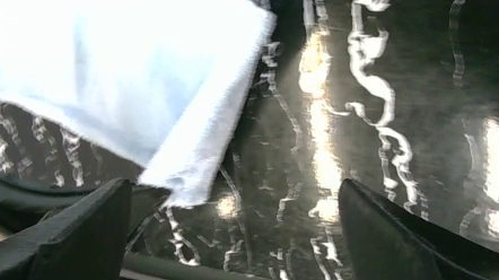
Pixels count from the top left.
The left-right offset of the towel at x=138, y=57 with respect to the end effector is eighty-four millimetres left.
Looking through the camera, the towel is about three hundred eighty millimetres away.
